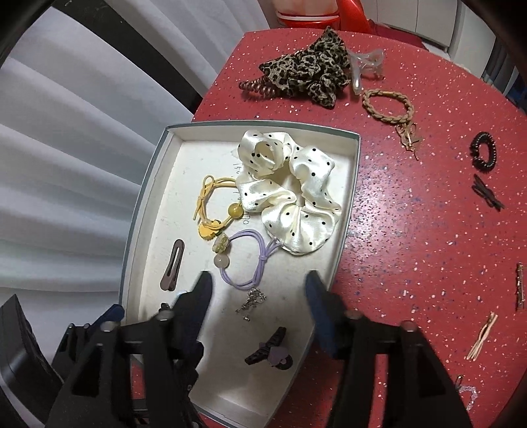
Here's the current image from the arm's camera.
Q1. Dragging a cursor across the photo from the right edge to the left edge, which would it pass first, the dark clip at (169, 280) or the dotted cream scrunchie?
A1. the dotted cream scrunchie

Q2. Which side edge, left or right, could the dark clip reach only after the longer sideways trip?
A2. right

